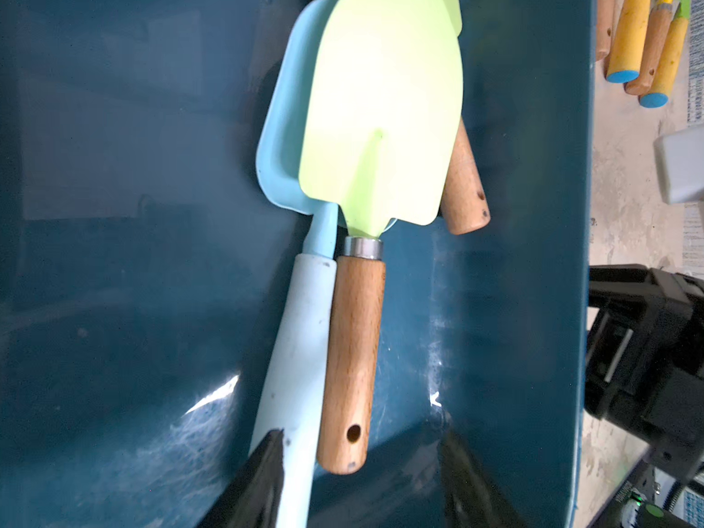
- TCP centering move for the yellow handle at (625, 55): Right by 249 millimeters, then up by 109 millimeters
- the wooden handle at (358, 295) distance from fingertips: 46 millimeters
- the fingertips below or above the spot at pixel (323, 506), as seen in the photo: Above
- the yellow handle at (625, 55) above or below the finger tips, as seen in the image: Above
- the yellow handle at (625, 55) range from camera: 293 millimeters
